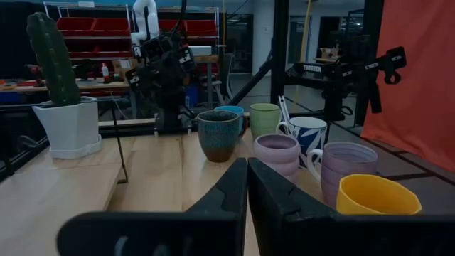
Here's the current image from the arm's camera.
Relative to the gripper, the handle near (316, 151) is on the right.
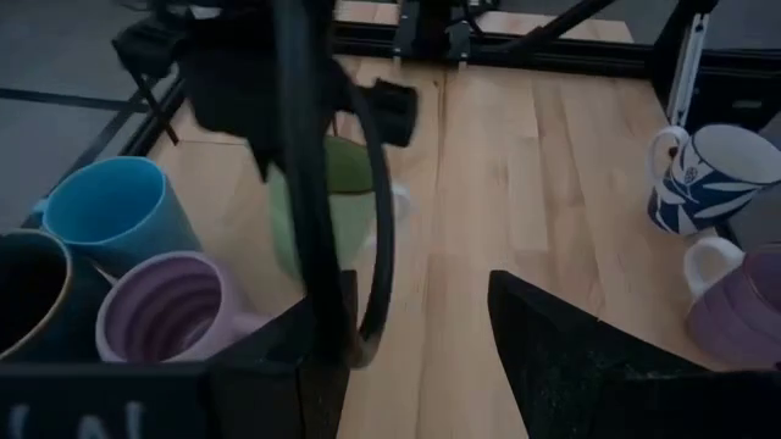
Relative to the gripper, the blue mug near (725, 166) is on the right.
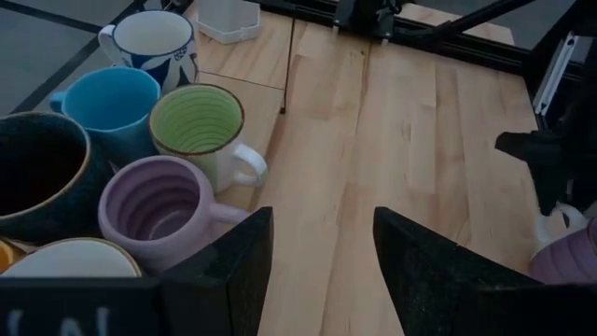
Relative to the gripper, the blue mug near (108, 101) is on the left.
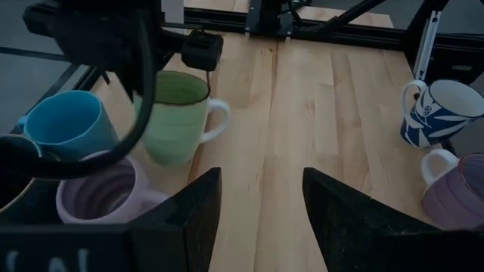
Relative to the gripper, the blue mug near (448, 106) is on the right.
